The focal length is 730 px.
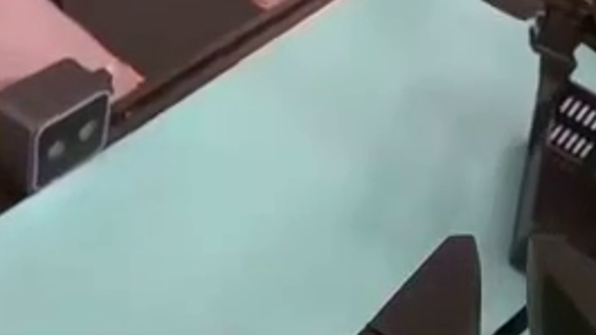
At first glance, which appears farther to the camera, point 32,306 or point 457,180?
point 457,180

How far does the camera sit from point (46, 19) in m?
0.676

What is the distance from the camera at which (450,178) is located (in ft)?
1.516

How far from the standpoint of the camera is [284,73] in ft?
1.543

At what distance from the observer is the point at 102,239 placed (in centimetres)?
36.1

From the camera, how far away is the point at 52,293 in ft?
1.111

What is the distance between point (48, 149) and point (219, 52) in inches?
5.86

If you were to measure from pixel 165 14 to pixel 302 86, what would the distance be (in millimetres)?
1217

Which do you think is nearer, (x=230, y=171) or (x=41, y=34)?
(x=230, y=171)

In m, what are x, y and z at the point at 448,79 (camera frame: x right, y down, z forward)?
(0.110, -0.064, 0.524)

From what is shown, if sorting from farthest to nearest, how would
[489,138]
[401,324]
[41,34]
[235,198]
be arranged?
[41,34] > [489,138] > [235,198] > [401,324]

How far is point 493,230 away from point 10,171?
265 mm

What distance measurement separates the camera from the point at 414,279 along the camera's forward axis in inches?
3.50

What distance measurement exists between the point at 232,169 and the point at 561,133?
21.3 centimetres

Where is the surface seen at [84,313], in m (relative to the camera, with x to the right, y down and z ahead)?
(-0.088, 0.062, 0.338)

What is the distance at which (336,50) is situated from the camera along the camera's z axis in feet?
1.647

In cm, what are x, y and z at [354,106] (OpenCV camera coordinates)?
(3.7, -3.9, 47.2)

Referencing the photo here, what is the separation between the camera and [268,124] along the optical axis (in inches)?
17.28

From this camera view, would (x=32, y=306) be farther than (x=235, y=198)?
No

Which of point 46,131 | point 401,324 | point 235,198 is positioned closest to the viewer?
point 401,324

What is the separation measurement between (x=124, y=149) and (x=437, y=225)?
178 millimetres

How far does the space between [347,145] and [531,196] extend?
11.9cm

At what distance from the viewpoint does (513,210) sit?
0.463 meters
